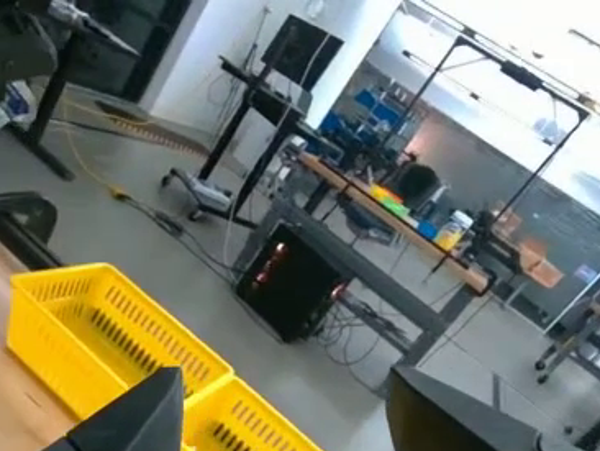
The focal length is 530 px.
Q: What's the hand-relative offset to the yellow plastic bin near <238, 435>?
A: Left 1.5 cm / down 20.0 cm / forward 26.6 cm
